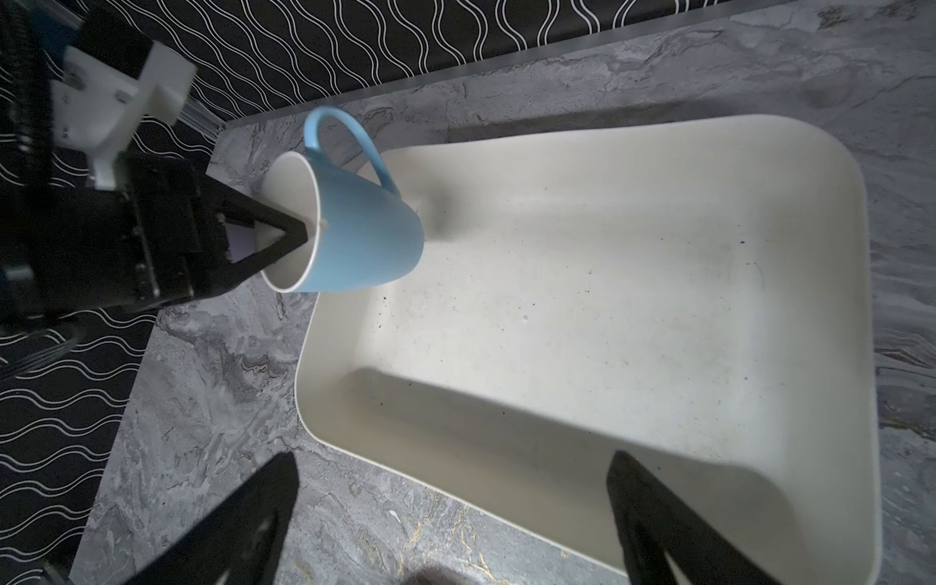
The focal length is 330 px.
Which direction, right or left, do you sweep the light-blue mug to get it closer to the gripper, as the camera sees it?
right
After a horizontal flip (left swapped with right), which half of the image would the part of the cream plastic bin at (632, 301) be in, left or right?
left
Of the two upright gridlines in a rule-of-thirds overlay, which one, left or right, is closer to the cream plastic bin at (632, 301)?
right
